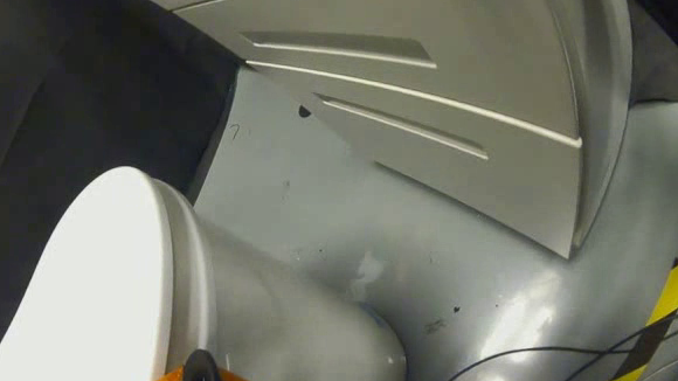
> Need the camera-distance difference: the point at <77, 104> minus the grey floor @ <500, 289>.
approximately 30.4cm
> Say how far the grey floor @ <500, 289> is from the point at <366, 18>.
approximately 39.3cm
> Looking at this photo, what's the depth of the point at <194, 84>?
approximately 98.8cm
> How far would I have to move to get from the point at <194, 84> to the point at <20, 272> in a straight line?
approximately 76.3cm
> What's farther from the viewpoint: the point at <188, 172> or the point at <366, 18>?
the point at <188, 172>
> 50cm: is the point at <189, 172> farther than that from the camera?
yes
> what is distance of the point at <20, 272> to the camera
approximately 68.5cm
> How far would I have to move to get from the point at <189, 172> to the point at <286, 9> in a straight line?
approximately 87.9cm
